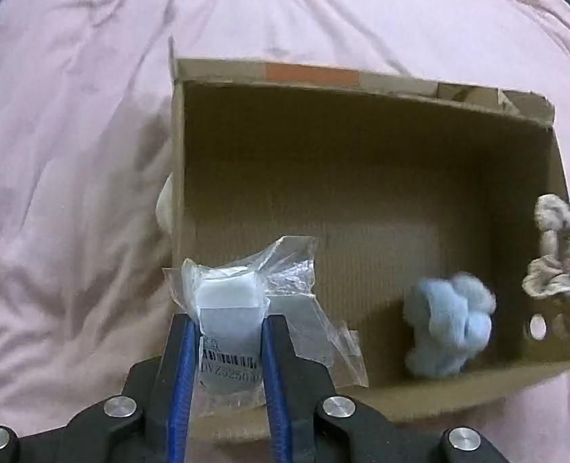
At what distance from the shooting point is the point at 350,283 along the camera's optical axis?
314 mm

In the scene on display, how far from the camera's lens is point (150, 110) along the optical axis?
38.5cm

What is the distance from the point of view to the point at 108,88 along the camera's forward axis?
391 mm

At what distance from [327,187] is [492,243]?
0.167m

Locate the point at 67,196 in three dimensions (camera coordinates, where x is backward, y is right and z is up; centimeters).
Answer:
(-31.2, -17.9, 2.8)

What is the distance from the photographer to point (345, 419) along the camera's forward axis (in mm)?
78

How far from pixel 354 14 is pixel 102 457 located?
680 mm

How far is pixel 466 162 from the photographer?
0.341 meters

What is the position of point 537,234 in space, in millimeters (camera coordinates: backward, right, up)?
(-299, 208, -5)

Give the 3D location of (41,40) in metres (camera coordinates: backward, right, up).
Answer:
(-0.358, -0.254, 0.205)

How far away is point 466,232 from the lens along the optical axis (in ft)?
1.155

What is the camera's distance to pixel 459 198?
0.358 meters

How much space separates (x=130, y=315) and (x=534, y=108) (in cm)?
36.4

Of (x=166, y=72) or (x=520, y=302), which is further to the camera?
(x=166, y=72)

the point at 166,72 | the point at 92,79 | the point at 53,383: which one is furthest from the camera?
the point at 166,72

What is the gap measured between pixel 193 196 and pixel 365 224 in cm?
13.5

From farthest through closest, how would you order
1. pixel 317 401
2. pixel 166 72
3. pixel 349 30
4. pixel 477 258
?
pixel 349 30 > pixel 166 72 > pixel 477 258 > pixel 317 401

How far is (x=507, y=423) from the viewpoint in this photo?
11.11 inches

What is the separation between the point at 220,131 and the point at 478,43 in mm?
638

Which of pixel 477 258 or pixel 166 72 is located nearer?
pixel 477 258

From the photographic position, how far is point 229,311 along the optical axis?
0.120 metres

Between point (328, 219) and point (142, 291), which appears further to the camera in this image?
point (328, 219)
